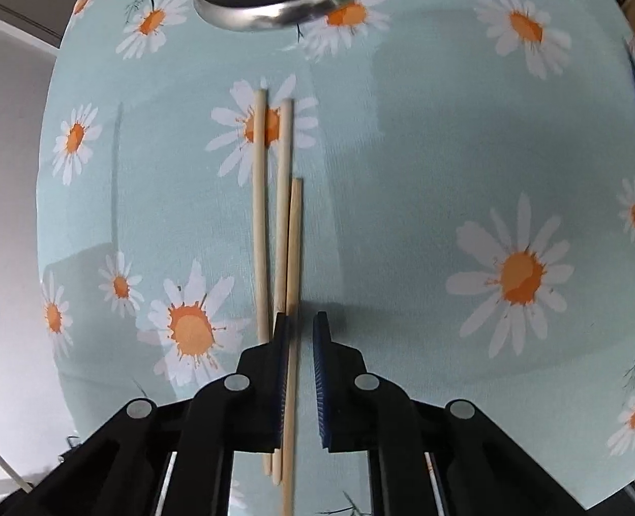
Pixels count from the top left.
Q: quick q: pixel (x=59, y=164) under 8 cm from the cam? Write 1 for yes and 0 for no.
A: 0
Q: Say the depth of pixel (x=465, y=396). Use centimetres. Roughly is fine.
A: 12 cm
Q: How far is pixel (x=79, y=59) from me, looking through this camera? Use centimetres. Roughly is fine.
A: 16 cm
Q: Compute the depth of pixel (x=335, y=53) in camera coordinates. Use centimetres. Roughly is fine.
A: 13 cm
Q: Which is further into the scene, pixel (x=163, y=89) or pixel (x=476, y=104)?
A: Pixel (x=163, y=89)
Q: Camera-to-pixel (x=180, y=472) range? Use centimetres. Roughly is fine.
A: 5 cm
